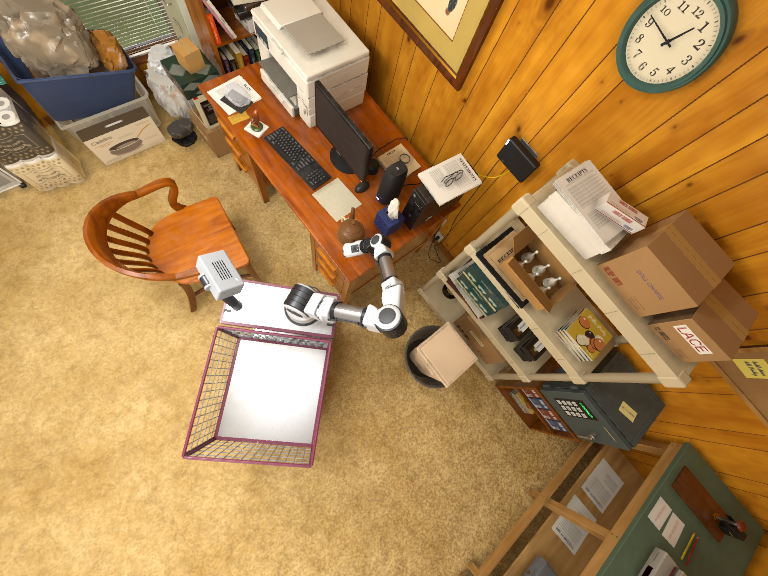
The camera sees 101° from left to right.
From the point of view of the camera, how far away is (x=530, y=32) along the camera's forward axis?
1.246m

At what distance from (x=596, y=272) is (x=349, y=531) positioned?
2.112m

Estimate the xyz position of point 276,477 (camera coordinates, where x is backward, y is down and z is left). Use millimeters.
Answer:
(-2042, 1231, 698)

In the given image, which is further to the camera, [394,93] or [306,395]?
[394,93]

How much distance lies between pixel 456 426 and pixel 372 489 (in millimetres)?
733

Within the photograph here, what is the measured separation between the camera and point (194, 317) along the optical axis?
2.201 metres

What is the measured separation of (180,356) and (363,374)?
1.250 meters

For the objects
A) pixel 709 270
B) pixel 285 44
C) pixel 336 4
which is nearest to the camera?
pixel 709 270

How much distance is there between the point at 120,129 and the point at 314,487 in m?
2.803

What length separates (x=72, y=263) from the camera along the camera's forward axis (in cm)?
214.7

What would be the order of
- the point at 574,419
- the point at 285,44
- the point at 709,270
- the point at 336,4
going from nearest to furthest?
the point at 709,270, the point at 285,44, the point at 574,419, the point at 336,4

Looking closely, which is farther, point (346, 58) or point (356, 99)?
point (356, 99)

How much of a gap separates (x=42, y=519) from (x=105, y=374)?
31.68 inches

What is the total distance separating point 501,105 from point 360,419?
208.2 cm

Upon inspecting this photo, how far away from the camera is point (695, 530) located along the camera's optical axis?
1645 mm

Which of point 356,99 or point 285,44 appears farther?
point 356,99

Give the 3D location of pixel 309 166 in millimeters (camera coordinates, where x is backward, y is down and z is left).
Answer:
(-1810, -699, 429)

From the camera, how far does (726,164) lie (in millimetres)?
1025

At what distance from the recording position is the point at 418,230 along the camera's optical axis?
1850mm

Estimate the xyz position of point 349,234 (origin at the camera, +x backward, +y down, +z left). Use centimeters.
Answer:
(-148.0, -25.2, 16.2)

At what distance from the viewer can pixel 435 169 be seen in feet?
5.273

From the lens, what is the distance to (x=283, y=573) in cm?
191.8

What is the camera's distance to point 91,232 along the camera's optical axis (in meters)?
1.484
